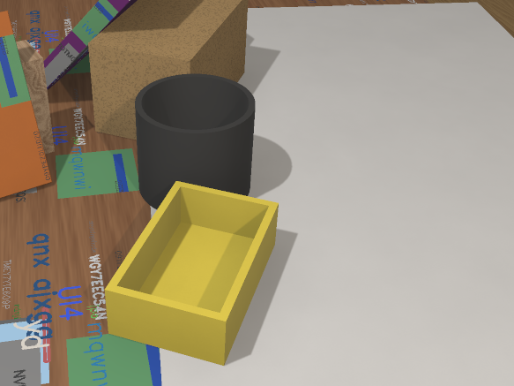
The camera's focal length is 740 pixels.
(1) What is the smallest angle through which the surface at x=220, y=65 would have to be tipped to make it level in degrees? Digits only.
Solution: 90
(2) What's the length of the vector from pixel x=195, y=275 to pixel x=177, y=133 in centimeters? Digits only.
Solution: 8.6
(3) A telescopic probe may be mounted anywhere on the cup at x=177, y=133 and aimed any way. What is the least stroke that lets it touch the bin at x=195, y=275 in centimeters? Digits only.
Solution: 0.5
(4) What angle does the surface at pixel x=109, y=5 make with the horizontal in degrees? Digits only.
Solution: 90
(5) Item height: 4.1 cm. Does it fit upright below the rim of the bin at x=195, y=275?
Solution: No
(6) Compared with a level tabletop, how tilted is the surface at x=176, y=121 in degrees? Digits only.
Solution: 90
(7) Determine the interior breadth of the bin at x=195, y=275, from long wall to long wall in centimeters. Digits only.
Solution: 5.7
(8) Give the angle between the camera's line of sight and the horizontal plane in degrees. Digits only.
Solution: 36
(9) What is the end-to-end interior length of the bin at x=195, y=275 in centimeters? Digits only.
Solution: 9.5
